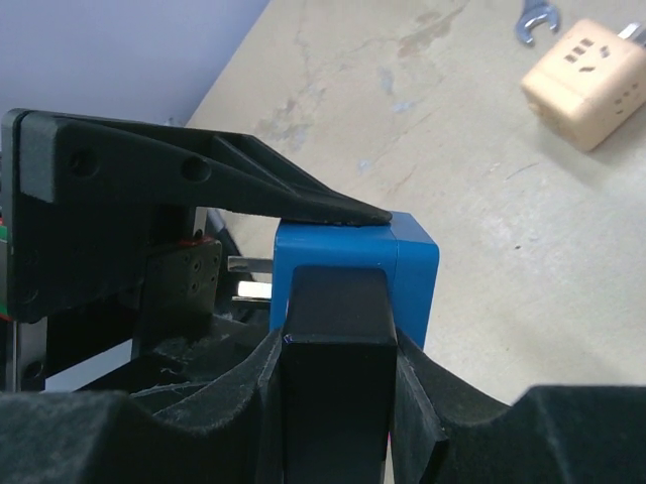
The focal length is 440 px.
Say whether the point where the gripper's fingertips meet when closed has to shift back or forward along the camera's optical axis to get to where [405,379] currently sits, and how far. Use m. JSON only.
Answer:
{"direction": "back", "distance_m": 0.051}

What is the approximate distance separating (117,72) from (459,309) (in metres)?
0.578

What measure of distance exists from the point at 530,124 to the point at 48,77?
23.88 inches

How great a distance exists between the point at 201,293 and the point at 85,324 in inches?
2.12

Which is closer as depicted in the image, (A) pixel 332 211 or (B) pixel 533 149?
(A) pixel 332 211

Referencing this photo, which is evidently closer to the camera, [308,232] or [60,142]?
[60,142]

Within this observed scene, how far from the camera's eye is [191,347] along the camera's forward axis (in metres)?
0.188

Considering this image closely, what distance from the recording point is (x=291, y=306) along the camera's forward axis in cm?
12.6

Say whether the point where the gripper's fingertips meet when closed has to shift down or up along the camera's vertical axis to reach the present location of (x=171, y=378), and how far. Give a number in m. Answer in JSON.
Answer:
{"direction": "down", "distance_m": 0.023}

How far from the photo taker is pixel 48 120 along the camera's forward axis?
0.113m

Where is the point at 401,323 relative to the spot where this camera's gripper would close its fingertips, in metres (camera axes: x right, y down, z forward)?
(0.022, 0.001, 0.008)

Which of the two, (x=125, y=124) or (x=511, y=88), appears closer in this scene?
(x=125, y=124)

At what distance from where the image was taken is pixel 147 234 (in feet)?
0.550

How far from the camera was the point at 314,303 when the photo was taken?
4.98 inches

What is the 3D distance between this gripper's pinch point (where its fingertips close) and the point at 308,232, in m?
0.034

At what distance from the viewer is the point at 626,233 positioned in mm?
284

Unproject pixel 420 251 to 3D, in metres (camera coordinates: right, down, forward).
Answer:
(0.034, 0.003, 0.149)

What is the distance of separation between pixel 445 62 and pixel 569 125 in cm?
16.6

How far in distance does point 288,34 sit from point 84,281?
52.2cm

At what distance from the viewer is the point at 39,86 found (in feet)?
1.989

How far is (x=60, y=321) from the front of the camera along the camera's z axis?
0.156 meters

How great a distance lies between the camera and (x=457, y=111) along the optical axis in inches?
15.36

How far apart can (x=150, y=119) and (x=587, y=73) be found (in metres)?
0.626

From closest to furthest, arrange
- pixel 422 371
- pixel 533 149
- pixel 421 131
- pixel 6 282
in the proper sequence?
pixel 422 371
pixel 6 282
pixel 533 149
pixel 421 131

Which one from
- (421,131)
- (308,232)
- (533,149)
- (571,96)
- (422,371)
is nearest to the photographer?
(422,371)

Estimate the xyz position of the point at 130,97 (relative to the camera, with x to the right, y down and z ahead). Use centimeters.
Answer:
(-28.6, -21.6, 66.9)

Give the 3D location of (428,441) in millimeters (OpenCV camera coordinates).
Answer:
(18, 34, 72)
